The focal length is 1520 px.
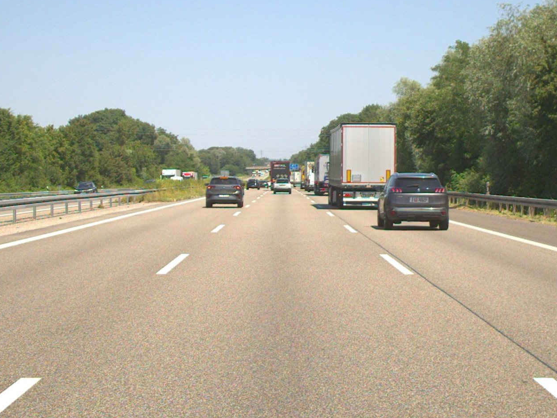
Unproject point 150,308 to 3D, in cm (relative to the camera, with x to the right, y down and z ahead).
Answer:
(-144, 111, 1715)

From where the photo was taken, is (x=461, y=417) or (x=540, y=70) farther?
(x=540, y=70)

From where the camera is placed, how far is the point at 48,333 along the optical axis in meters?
14.4

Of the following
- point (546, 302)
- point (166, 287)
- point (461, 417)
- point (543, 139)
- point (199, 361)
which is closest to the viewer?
point (461, 417)

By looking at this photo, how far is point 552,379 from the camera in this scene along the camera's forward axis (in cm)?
1153

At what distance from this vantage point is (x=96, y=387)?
430 inches

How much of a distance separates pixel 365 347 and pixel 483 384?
7.56ft

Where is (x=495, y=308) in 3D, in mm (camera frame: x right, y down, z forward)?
(2496, 1131, 17477)

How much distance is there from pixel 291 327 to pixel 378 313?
1824 millimetres

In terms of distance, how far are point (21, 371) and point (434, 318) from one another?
5.72 metres

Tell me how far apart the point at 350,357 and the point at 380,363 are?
568 mm

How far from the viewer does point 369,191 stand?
69179 millimetres

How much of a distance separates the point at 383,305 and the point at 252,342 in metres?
4.19

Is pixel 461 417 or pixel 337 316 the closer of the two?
pixel 461 417

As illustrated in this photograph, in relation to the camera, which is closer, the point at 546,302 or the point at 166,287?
the point at 546,302

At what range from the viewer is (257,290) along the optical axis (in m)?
19.7

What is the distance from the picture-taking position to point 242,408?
9.96 metres

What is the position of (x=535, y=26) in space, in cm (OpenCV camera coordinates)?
(1225, -866, 7228)

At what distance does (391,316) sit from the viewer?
16.4 metres

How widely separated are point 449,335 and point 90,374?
4.28m

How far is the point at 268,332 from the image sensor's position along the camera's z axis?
14.6m

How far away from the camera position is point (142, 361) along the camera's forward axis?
12.4 metres

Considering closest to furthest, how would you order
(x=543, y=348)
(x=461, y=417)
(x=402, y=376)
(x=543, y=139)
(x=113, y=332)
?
(x=461, y=417) → (x=402, y=376) → (x=543, y=348) → (x=113, y=332) → (x=543, y=139)
